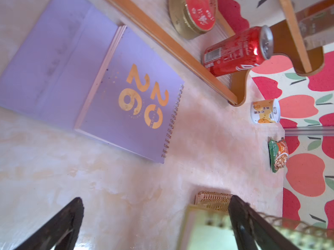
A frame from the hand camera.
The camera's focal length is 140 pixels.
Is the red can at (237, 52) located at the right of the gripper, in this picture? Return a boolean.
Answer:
True
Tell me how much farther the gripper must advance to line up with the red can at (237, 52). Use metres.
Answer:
0.221
